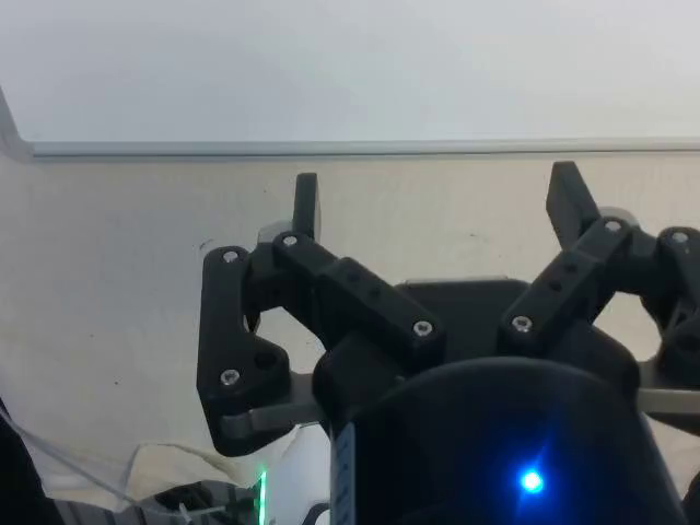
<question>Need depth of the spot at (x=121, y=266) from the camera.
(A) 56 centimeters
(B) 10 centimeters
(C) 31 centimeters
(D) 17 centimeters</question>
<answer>A</answer>
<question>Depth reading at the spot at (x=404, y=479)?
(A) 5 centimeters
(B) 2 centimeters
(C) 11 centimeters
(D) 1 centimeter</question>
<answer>C</answer>
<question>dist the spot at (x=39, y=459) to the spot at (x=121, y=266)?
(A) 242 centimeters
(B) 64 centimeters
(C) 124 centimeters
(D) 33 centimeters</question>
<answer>D</answer>
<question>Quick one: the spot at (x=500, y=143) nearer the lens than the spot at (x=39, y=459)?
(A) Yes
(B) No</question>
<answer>A</answer>
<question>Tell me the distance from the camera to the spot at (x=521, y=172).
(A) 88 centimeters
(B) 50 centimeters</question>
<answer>B</answer>
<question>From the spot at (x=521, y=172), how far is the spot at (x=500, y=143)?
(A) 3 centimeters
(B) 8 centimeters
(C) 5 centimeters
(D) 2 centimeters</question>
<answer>A</answer>
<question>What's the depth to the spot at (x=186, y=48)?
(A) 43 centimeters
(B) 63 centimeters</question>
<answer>A</answer>
